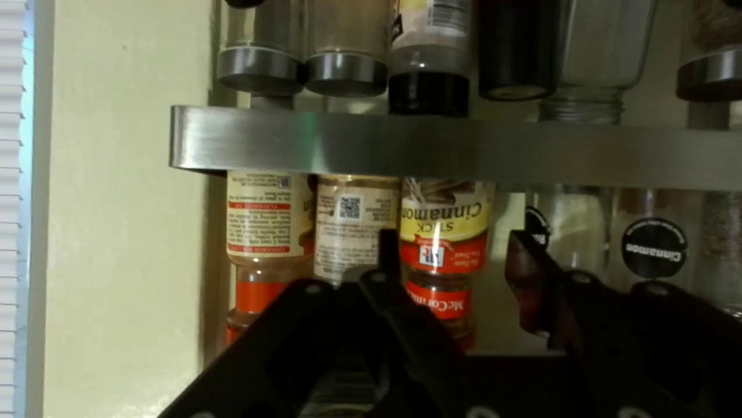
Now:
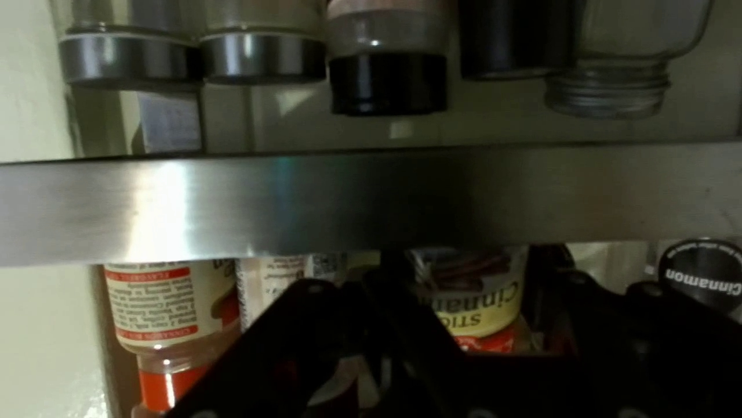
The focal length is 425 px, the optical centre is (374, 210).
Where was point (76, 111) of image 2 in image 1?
[212, 100]
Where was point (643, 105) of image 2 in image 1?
[605, 120]
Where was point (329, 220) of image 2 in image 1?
[393, 155]
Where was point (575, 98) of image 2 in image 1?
[559, 114]
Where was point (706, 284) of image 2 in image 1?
[654, 253]
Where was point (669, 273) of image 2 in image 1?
[628, 246]
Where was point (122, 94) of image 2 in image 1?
[239, 94]
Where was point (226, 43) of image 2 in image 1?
[325, 59]
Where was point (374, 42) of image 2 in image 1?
[422, 64]
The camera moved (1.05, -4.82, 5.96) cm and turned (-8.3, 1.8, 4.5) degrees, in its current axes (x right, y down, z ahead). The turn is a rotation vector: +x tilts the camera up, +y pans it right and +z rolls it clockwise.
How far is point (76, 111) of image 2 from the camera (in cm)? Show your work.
In image 1: (212, 100)
Lens distortion: small
Without the rotation = (212, 100) rotated by (8.3, -1.8, -4.5) degrees = (177, 44)
Disparity in x = 177 - 76 = 101 px
Pixels from centre = 177 - 374 = -197 px
Depth = (focal length · move right - pixels from centre · move ahead) / disparity = (425 · 1.05 - (-197) · 5.96) / 101 = (446.25 - (-1174.12)) / 101 = 1620.37 / 101 = 16.0 cm
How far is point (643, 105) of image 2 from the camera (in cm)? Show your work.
In image 1: (605, 120)
Lens distortion: small
Without the rotation = (605, 120) rotated by (8.3, -1.8, -4.5) degrees = (588, 37)
Disparity in y = 37 - 105 = -68 px
Pixels from centre = 37 - 210 = -173 px
Depth = (focal length · move down - pixels from centre · move ahead) / disparity = (425 · (-4.82) - (-173) · 5.96) / (-68) = (-2048.5 - (-1031.08)) / (-68) = -1017.42 / (-68) = 15.0 cm
